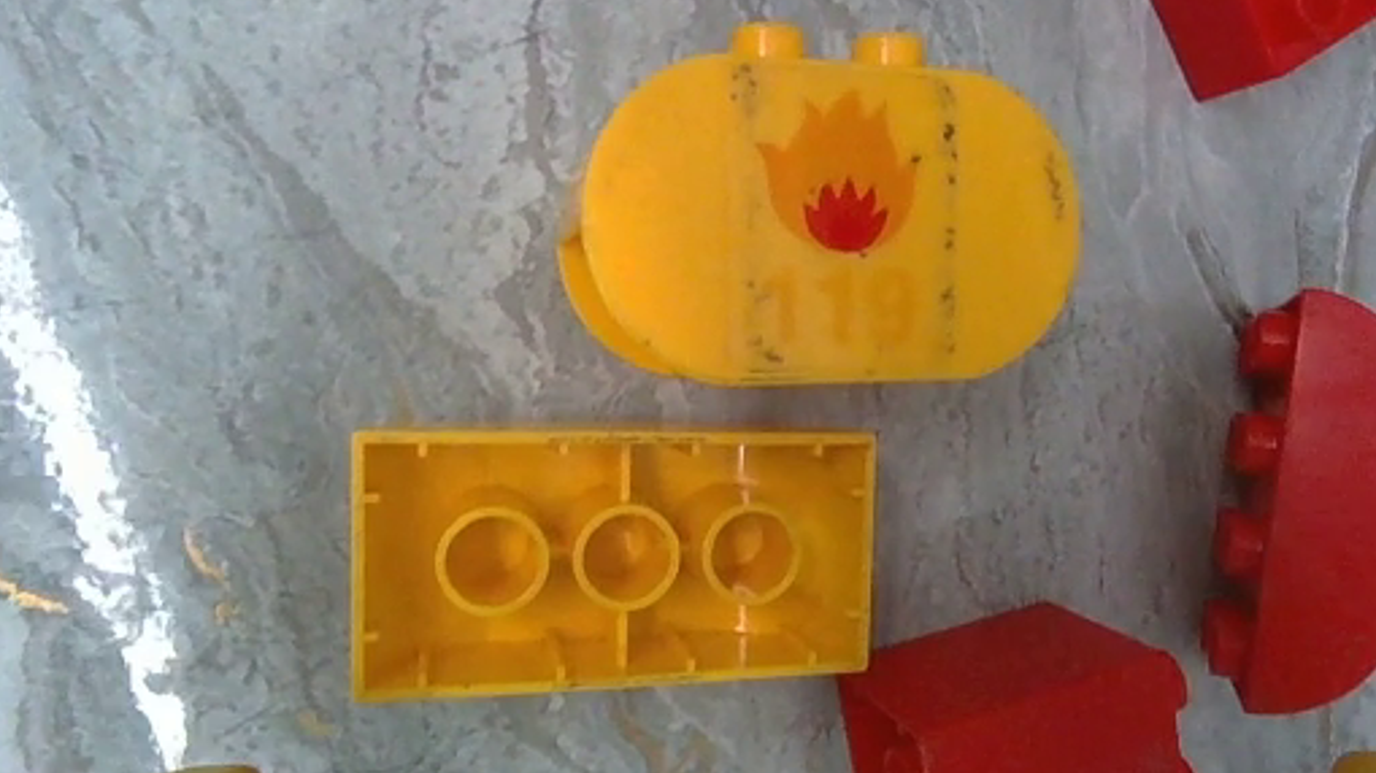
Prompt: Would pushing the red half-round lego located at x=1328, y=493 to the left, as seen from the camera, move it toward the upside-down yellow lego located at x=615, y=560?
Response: yes

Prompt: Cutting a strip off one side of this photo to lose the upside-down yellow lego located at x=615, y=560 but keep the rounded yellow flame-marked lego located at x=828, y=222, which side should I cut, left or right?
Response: left

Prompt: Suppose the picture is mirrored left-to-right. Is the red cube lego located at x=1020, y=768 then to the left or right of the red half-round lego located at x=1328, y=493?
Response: right

